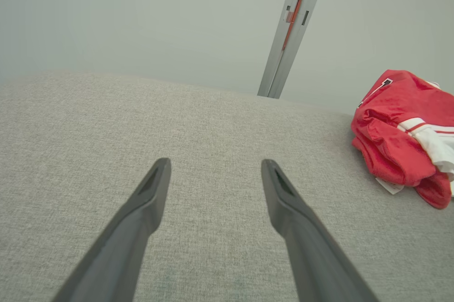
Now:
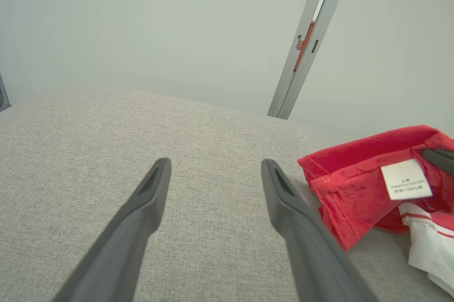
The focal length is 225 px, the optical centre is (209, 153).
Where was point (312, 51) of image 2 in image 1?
[303, 24]
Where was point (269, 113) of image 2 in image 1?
[259, 92]
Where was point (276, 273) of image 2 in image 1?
[271, 278]
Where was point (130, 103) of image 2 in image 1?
[102, 87]
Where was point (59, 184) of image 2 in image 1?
[11, 188]
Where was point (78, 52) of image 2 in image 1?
[47, 35]
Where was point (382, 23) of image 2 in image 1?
out of view
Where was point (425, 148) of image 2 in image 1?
moved
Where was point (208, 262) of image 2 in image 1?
[190, 271]
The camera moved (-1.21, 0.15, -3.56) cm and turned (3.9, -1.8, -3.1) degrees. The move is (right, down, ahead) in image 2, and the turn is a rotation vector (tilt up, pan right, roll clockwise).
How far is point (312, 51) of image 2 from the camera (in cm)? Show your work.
Same point in image 1: (303, 24)
Lens distortion: small
With the camera's turn undone = (303, 24) rotated by (-3.9, 1.8, 3.1) degrees = (314, 47)
Parallax in y = 47 - 51 = -4 px, too small to triangulate
Depth ≈ 65.2 cm
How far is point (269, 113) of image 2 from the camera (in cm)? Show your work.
Same point in image 1: (259, 92)
Lens distortion: small
With the camera's turn undone = (259, 92) rotated by (-3.9, 1.8, 3.1) degrees = (268, 111)
Parallax in y = 111 - 113 = -2 px, too small to triangulate
Depth ≈ 76.9 cm
